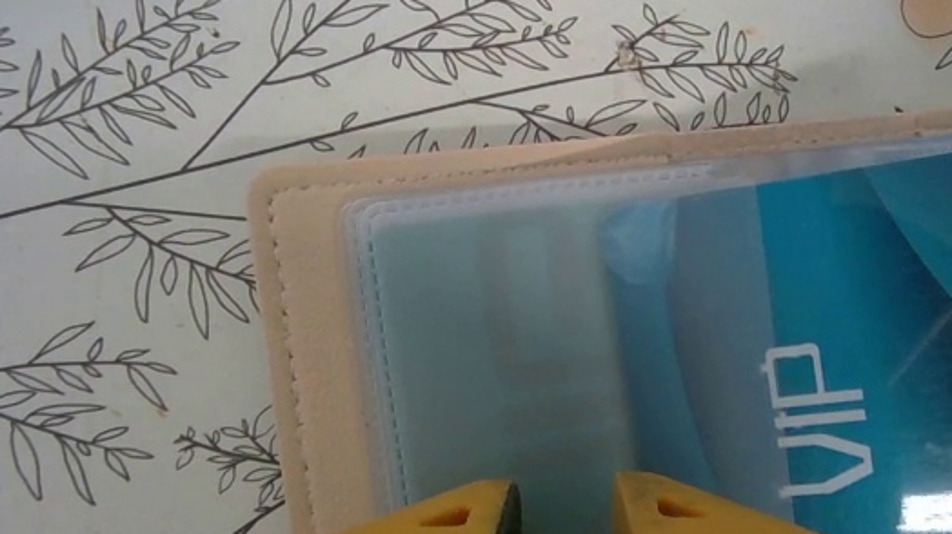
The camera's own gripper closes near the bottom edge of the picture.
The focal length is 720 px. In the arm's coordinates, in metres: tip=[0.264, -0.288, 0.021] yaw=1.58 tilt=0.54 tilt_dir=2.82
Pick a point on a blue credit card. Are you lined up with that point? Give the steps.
Blue credit card: pixel (854, 376)
Spot straight below the gripper: (556, 498)
Gap right in the picture ≈ 0.037 m
Gap up in the picture ≈ 0.017 m
Picture right, in the arm's axes = (cos(yaw), sin(yaw)) = (cos(1.58), sin(1.58)) = (-0.009, 1.000)
Picture up, in the arm's axes = (-sin(yaw), cos(yaw)) = (-1.000, -0.009)
Move = gap right * picture right + gap up * picture up = 0.037 * (-0.009, 1.000) + 0.017 * (-1.000, -0.009) = (-0.017, 0.037) m
New position = tip + move = (0.264, -0.288) + (-0.017, 0.037) = (0.247, -0.251) m
Length of the move = sqrt((-0.017)^2 + 0.037^2) = 0.041 m
Lined up (within 0.02 m)? 0.041 >= 0.02, so no
